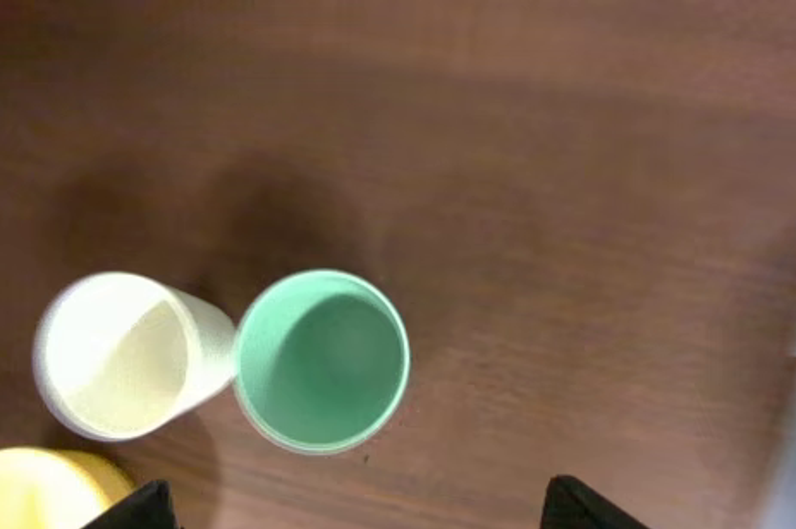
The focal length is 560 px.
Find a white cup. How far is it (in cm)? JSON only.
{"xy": [133, 354], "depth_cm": 30.8}
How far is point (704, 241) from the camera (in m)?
0.292
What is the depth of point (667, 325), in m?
0.293
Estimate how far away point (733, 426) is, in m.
0.286
